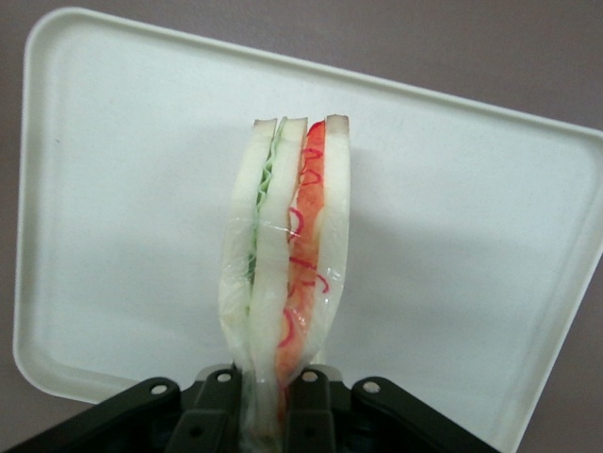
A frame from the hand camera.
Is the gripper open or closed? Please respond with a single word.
Closed
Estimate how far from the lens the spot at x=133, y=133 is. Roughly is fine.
239 mm
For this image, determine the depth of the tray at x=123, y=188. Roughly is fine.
248 mm
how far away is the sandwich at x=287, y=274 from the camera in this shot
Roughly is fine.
126 mm
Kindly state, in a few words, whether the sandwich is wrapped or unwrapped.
Wrapped in clear film
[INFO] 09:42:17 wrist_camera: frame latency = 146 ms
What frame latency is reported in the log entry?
The reported frame latency is 146 ms.
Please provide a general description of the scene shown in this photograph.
A black gripper at the bottom edge of the view holds a wrapped sandwich with white bread and green and red-orange fillings. Beneath it, a white tray with a raised rim rests at an angle on a plain greyish-brown surface.
